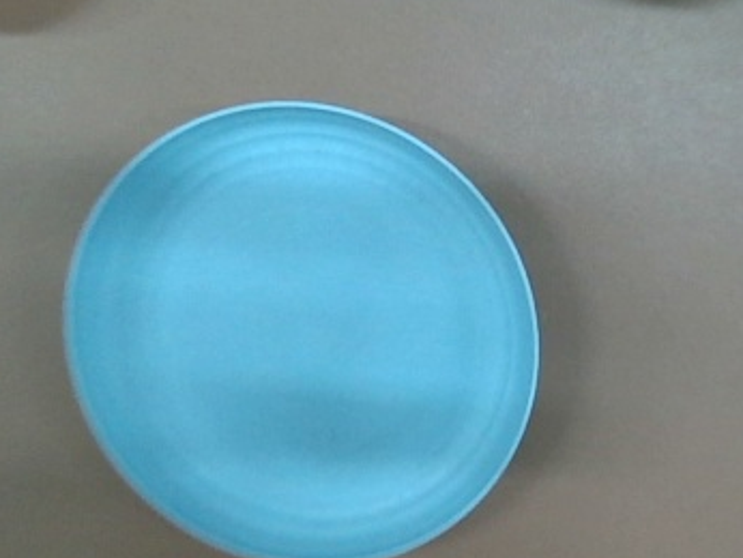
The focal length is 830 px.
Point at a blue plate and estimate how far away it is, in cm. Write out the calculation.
Location: (299, 316)
Opposite edges: (67, 335), (535, 335)
Apparent span = 535 − 67 = 468 px
Physical span ≈ 20.1 cm
Depth = focal length × physical span / apparent span = 830 × 20.1 / 468 = 35.6 cm
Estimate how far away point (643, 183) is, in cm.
34.0
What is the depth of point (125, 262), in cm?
35.5
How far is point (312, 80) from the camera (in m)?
0.34
